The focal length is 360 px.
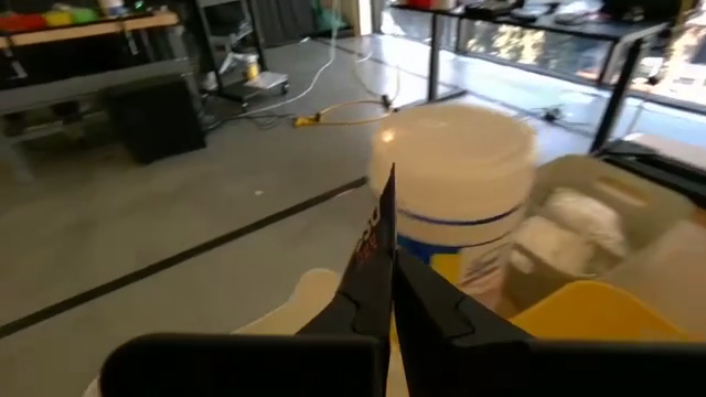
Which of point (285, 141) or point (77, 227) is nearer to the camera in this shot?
point (77, 227)

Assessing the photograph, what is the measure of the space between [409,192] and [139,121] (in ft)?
8.53

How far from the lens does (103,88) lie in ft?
7.53

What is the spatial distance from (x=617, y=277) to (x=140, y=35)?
2.90 m

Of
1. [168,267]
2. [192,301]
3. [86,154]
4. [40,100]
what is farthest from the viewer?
[86,154]

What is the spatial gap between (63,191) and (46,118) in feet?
2.25

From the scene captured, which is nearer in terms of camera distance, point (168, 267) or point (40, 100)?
point (168, 267)

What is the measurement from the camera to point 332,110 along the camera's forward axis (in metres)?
2.98

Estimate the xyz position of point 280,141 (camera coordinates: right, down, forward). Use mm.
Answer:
(-544, -433, 2571)

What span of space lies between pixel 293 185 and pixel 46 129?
1.80 metres

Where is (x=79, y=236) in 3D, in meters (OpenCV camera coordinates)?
(-1.446, 0.182, 1.846)

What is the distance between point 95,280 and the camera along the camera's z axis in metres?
1.59

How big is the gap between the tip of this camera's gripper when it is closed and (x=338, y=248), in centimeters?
157.8

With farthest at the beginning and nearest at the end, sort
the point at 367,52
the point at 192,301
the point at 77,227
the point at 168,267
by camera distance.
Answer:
the point at 367,52 > the point at 77,227 > the point at 168,267 > the point at 192,301

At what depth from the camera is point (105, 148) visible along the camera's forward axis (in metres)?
2.67

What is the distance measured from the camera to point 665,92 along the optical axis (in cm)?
250.3

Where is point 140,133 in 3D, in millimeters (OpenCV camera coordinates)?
(-1426, -448, 2339)

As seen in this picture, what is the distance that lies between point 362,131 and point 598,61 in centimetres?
201.7

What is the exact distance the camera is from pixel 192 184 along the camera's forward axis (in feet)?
7.18

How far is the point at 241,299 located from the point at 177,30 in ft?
6.65

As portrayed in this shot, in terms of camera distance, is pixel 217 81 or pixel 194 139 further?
pixel 217 81

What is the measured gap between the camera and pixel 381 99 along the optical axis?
3.10 metres

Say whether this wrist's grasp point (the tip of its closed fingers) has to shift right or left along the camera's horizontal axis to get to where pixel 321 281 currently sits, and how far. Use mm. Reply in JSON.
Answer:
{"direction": "left", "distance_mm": 41}

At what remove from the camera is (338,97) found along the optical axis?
3.21m

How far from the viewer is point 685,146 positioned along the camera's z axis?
1.901 ft

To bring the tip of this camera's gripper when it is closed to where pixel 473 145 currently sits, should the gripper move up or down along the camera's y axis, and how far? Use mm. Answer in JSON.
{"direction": "up", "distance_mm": 53}

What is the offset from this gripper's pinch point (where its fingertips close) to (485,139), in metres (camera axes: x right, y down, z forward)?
(0.069, -0.057, 0.107)
